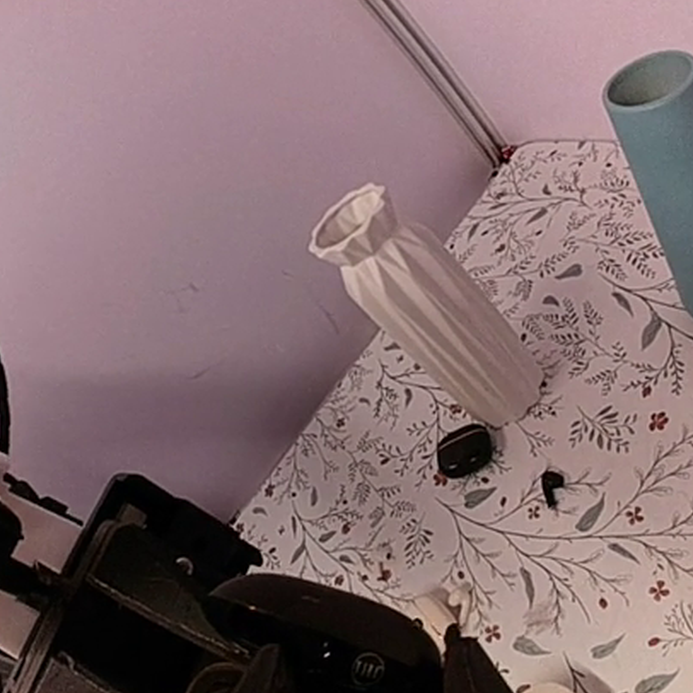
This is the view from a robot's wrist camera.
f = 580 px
the white vase at <400, 275> grasp width: 2.9 inches
